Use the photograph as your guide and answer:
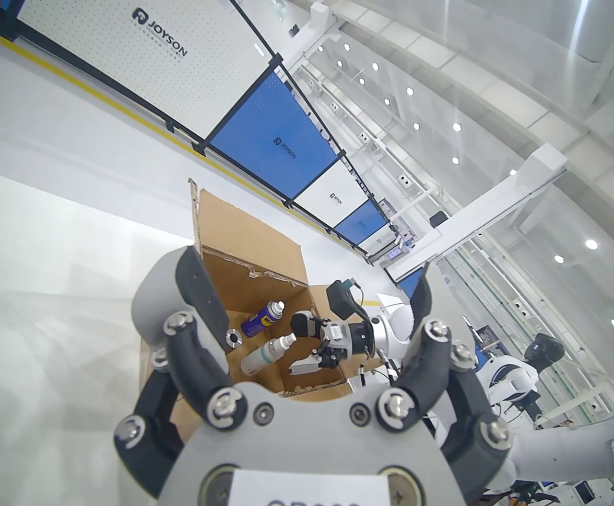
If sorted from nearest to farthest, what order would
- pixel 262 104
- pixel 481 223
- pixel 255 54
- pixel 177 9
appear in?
1. pixel 177 9
2. pixel 255 54
3. pixel 262 104
4. pixel 481 223

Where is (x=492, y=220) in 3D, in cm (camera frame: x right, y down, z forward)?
(510.0, -93.3, 633.8)

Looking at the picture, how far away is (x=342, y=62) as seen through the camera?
882.3 cm

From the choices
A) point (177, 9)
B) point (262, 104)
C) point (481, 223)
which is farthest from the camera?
point (481, 223)

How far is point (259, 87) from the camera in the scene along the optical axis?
209.5cm

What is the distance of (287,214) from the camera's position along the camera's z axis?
340.7cm

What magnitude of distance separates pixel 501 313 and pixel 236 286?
31.825ft

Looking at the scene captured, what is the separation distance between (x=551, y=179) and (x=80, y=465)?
322.64 inches

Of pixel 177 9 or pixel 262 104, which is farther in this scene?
pixel 262 104

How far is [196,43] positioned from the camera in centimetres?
163.9

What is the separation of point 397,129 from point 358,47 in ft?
11.29

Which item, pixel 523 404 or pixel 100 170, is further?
pixel 523 404

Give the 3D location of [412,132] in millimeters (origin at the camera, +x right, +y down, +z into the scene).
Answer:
(3748, -4526, 8473)

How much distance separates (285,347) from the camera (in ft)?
1.42

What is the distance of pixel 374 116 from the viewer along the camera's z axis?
865.6 cm

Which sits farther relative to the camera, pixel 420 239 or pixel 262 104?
pixel 420 239

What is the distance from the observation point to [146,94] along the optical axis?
5.780ft

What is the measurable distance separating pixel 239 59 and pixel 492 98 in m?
7.66

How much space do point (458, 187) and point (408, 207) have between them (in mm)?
1790

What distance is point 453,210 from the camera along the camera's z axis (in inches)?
301.61

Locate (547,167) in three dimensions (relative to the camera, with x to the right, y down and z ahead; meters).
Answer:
(5.572, -2.026, 5.002)

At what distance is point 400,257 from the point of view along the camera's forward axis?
24.152 feet

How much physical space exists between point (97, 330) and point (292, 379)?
0.38m
